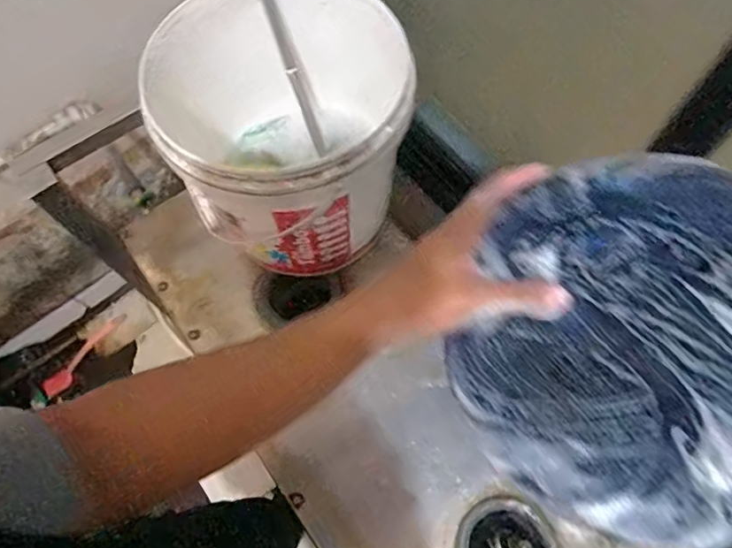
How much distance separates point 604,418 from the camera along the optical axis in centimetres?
32.4

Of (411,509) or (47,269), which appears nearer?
(411,509)

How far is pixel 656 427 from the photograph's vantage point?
31.4 cm

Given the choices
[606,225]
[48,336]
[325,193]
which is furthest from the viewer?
[48,336]

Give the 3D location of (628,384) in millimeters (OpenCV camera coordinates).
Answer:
(163, 68, 326)

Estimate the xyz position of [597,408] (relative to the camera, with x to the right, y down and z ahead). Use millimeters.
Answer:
(143, 83, 326)

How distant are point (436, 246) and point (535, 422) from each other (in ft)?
0.44

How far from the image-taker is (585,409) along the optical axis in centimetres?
32.8

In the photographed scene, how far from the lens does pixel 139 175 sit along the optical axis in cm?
121.8

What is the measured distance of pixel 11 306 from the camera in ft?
4.17

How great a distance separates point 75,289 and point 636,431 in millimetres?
1402

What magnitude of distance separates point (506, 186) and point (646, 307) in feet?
0.41

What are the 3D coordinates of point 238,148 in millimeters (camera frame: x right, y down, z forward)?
(-204, -201, 824)

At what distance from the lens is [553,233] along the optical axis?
37.0cm

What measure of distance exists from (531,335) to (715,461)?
0.395ft

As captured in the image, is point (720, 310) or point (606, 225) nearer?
point (720, 310)

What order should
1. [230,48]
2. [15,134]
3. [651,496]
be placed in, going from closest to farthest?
[651,496] < [230,48] < [15,134]

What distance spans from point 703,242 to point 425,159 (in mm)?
470

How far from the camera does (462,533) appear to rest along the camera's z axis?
0.67m

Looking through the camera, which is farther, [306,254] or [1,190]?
[1,190]

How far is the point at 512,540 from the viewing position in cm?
65.7

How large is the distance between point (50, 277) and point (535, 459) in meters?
1.31

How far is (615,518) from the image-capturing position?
12.21 inches
